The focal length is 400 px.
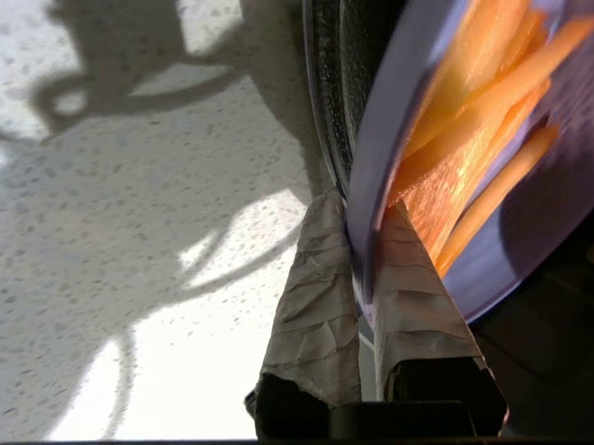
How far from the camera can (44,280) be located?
5.78 inches

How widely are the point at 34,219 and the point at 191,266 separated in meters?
0.07

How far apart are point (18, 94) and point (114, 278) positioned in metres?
0.08

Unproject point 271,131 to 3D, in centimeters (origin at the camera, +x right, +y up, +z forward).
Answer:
(-1.1, 3.8, 17.2)

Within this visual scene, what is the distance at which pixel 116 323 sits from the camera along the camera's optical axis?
175 mm

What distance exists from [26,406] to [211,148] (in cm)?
13.1

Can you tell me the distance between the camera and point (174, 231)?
170 millimetres

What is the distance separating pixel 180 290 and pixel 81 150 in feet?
0.26

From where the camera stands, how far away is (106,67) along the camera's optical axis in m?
0.13

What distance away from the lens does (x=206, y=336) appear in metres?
0.21

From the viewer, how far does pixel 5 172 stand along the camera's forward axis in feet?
0.41

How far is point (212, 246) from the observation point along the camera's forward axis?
18.6cm

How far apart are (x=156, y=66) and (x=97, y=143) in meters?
0.03

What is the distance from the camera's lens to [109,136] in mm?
136

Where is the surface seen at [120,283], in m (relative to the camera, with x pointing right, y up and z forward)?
(-0.072, -0.025, 0.167)

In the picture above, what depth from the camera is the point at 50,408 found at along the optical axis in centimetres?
17.5

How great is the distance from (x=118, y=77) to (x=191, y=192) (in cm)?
5.1

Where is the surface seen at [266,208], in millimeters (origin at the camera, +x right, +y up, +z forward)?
(-14, 6, 194)
